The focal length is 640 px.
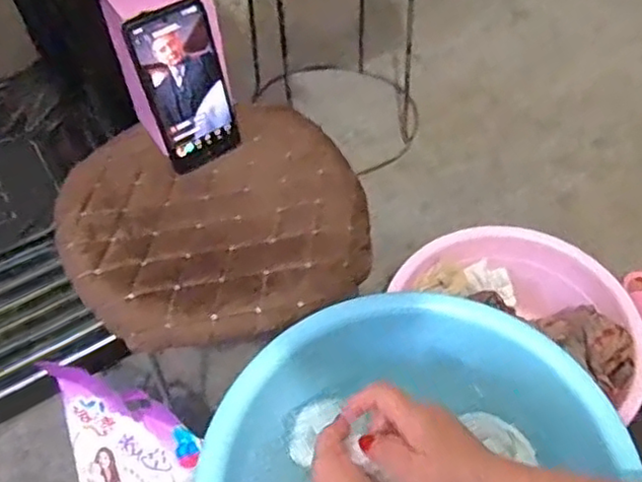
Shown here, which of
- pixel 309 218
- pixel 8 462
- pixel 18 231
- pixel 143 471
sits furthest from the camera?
pixel 18 231

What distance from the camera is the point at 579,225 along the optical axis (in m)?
1.263

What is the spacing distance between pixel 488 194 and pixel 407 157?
17.7cm

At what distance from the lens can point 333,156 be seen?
691 mm

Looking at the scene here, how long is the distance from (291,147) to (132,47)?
193 mm

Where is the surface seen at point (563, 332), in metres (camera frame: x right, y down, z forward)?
(0.343, 0.129, 0.893)

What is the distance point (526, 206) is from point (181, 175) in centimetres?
81.8

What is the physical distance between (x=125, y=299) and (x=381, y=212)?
31.65 inches

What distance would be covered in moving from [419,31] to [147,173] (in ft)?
3.949

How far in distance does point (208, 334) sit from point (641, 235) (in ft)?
3.251

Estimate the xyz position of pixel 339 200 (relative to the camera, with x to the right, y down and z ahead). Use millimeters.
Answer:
(19, -40, 649)

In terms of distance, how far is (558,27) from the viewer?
1671 mm

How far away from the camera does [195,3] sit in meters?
0.587

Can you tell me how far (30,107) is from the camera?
1.247 m

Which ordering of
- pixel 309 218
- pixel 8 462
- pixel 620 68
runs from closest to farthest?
pixel 309 218, pixel 8 462, pixel 620 68

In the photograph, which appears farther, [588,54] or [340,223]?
[588,54]

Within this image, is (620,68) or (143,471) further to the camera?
(620,68)

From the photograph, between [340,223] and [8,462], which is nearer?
[340,223]

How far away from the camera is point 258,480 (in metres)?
0.556

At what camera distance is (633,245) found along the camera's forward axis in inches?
48.45

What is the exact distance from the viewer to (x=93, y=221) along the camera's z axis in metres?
0.628

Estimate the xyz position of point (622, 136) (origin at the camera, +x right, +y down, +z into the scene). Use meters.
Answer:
(0.686, -0.237, 1.446)

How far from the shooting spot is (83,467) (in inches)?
31.56
